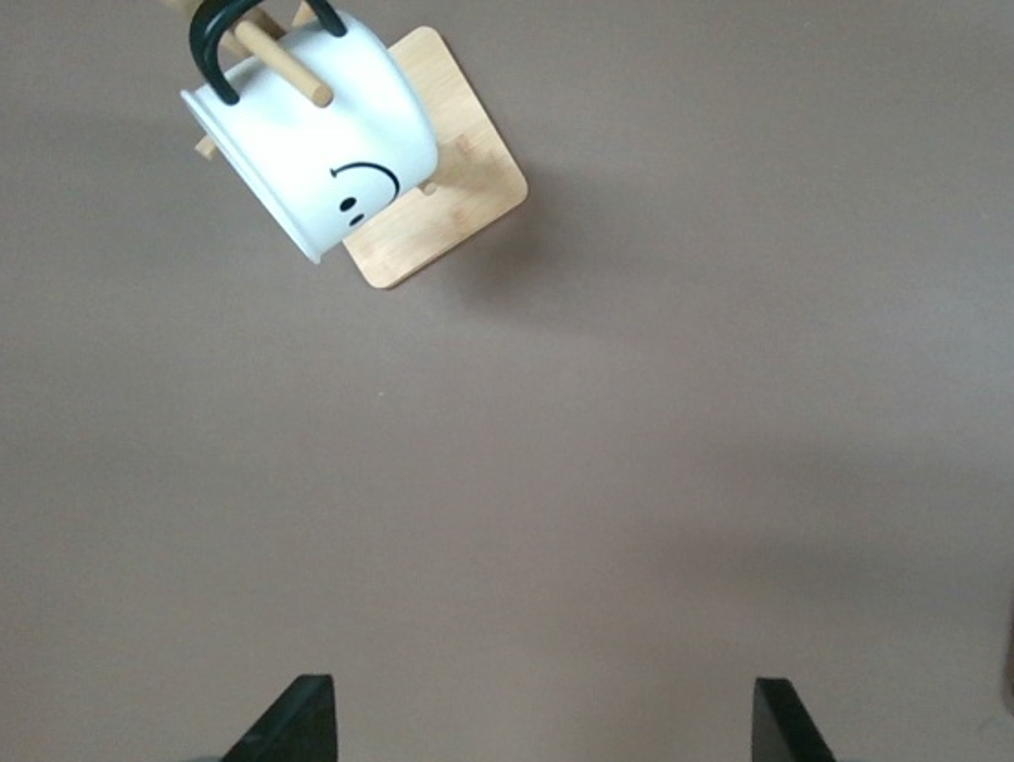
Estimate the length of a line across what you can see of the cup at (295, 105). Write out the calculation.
Physical size ≈ 8.4 cm
Endpoints: (228, 158), (379, 42)
Size in the image = √((379 - 228)² + (158 - 42)²) = 190 px
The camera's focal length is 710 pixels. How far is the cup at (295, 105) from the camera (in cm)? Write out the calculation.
Distance = focal length × physical size / size in the image = 710 × 8.4 / 190 = 31.4 cm
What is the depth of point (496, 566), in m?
0.646
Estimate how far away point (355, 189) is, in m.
0.330
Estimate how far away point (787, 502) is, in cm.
62.4
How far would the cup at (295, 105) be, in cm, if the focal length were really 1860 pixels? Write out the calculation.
Distance = focal length × physical size / size in the image = 1860 × 8.4 / 190 = 82.2 cm
